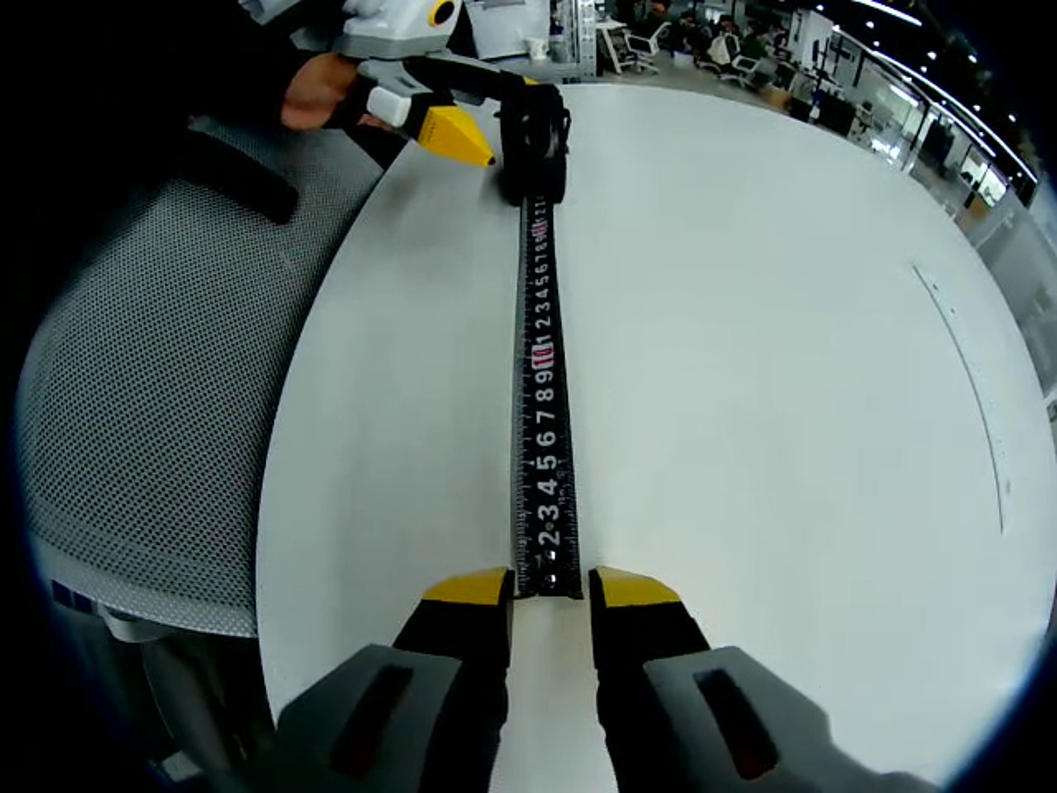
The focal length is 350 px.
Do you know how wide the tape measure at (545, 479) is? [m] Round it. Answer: approx. 0.02 metres
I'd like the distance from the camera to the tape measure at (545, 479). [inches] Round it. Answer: approx. 5 inches
